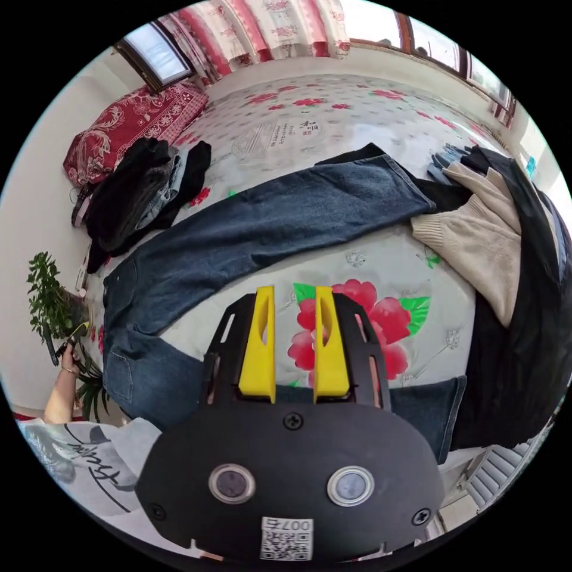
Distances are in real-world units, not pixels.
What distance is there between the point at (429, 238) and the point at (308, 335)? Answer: 42.6 cm.
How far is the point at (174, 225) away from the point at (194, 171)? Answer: 29.3 cm.
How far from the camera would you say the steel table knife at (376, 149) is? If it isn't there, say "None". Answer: None
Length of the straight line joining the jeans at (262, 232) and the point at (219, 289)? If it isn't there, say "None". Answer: 21.2 cm.
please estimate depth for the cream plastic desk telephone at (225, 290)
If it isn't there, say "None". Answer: None
